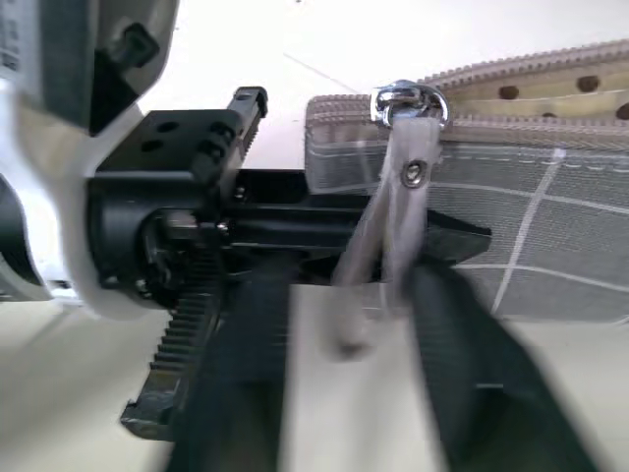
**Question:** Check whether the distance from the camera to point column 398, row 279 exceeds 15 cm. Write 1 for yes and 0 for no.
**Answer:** 0

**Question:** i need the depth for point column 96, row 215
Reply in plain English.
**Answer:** It's 9.7 cm away.

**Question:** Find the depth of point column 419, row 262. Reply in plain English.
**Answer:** Somewhere near 8.7 cm.

